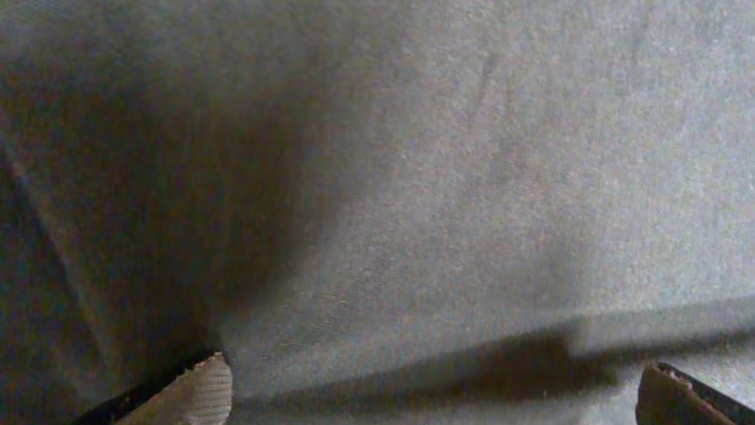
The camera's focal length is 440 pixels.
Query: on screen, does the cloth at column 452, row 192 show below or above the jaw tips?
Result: above
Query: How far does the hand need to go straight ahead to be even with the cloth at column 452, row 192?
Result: 2.6 cm
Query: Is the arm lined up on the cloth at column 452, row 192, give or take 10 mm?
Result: no
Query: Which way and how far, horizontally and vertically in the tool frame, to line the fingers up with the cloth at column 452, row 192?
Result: 0.5 cm right; 3.3 cm up
